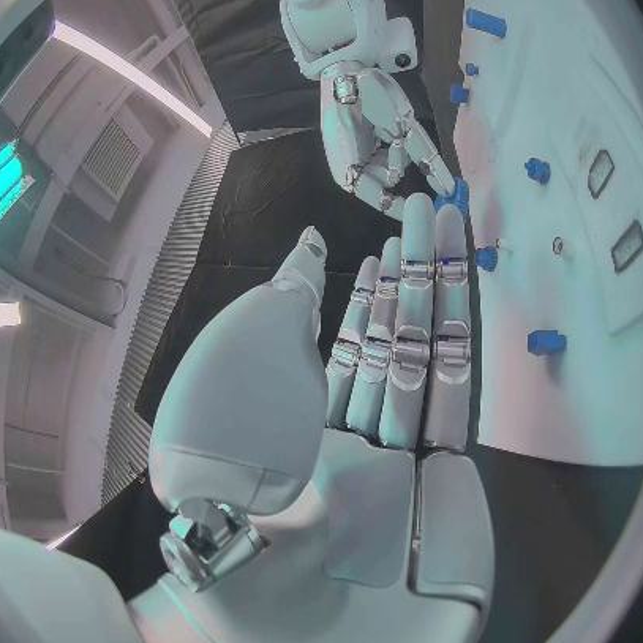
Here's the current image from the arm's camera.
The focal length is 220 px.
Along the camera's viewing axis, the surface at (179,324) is 39 in out.
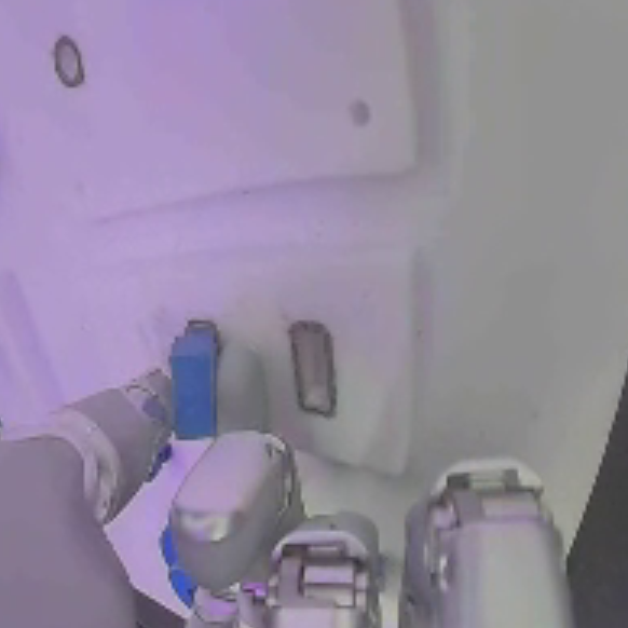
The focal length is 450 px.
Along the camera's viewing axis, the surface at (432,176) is 4 in out.
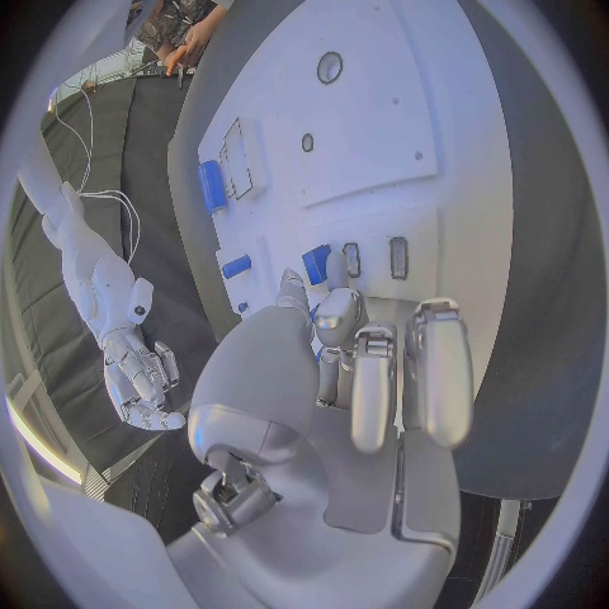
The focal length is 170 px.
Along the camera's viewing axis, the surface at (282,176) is 6 in out.
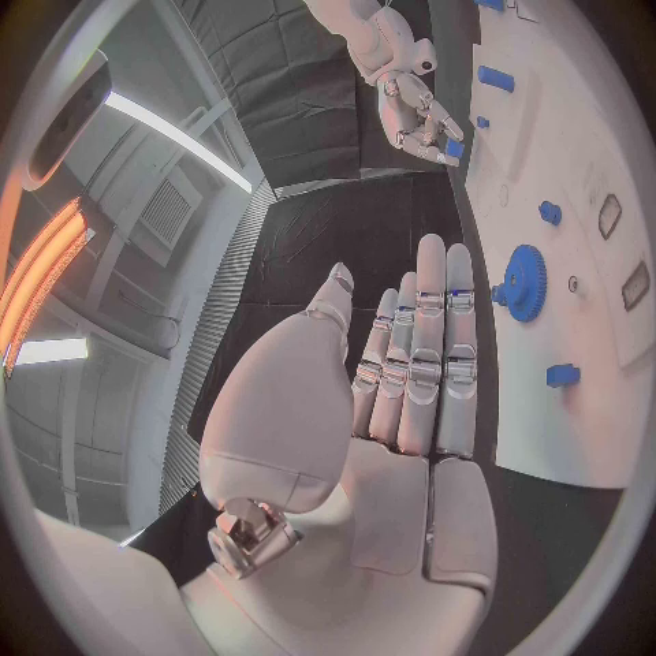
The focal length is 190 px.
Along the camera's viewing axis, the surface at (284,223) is 48 in out.
